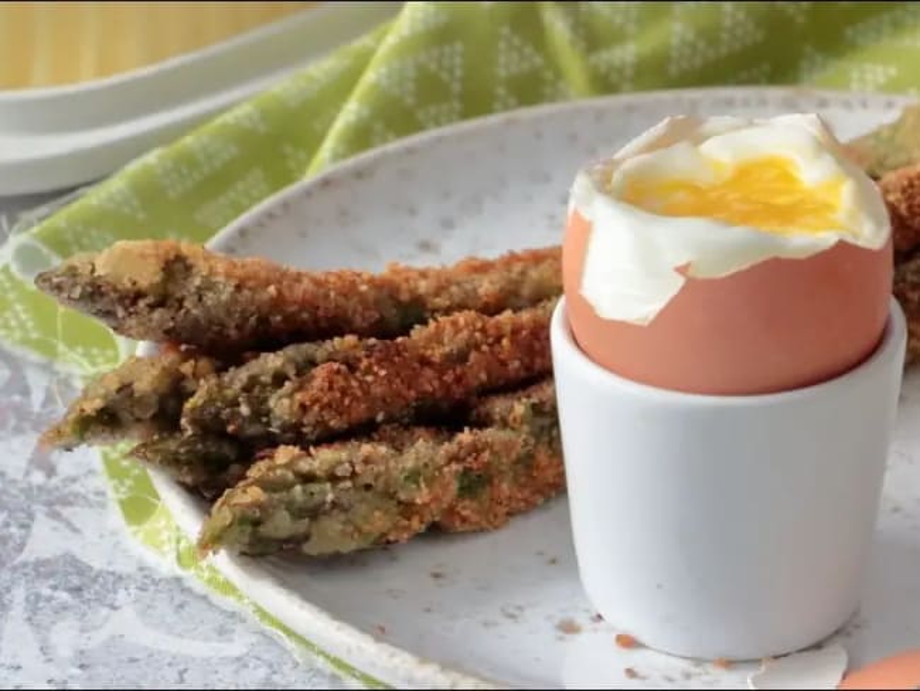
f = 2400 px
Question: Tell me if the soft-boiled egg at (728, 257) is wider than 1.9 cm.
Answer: yes

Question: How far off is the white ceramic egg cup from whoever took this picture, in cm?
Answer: 32.8 cm

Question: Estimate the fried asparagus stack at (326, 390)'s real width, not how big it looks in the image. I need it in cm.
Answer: 4.3 cm

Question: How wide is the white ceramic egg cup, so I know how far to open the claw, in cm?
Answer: 4.3 cm

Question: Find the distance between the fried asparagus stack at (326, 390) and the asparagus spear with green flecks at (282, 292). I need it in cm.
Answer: 2.2 cm

